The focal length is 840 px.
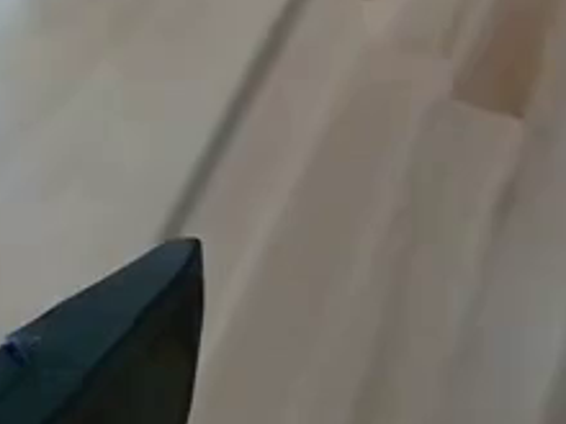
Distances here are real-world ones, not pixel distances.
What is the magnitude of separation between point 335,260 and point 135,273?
280mm

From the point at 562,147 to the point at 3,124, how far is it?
251 mm

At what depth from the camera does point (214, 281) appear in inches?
14.80

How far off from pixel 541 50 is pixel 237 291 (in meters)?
0.19

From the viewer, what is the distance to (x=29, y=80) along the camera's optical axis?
0.25 meters

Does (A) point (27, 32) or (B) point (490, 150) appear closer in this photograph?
(A) point (27, 32)

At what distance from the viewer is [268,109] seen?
1.342 ft

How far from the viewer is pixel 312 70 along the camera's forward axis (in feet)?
1.36

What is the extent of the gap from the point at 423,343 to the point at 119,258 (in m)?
0.17

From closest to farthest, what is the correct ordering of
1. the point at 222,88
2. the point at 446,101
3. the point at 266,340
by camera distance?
the point at 222,88 < the point at 266,340 < the point at 446,101

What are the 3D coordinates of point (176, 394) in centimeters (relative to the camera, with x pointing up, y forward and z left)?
(-2.0, 9.5, 1.2)

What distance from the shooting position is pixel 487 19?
0.42m

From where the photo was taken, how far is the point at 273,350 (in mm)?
359

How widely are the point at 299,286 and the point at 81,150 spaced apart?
0.513ft

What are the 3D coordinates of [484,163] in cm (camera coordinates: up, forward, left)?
(2.3, 38.2, -9.4)

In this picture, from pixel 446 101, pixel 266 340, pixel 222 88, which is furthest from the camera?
pixel 446 101

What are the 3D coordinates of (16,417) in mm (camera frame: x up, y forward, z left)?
(-15, 64, 20)

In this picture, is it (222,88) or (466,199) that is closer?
(222,88)

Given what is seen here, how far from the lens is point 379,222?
0.38 meters

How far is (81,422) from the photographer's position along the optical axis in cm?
6.8

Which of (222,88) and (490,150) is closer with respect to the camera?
(222,88)

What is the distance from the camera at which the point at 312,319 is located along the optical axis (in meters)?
0.36

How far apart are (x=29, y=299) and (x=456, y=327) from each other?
0.636 ft
